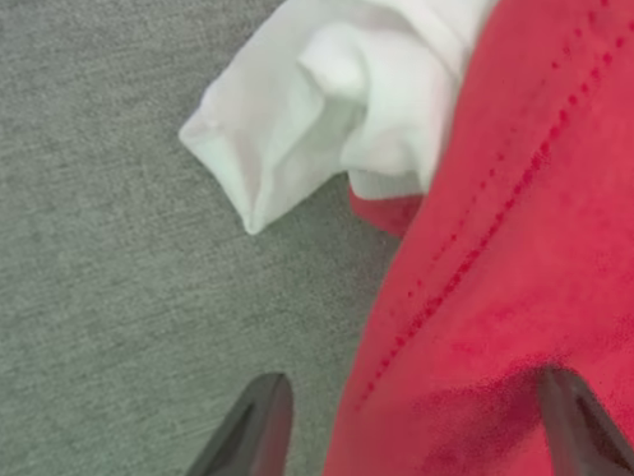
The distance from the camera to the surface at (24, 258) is 133 mm.
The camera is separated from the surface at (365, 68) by 99 mm.
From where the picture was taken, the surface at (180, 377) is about 134 mm away.
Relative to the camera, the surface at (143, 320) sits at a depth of 134 mm.
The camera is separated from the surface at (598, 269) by 97 mm.
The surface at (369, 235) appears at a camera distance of 138 mm.
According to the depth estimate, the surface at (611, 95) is 88 mm from the camera.
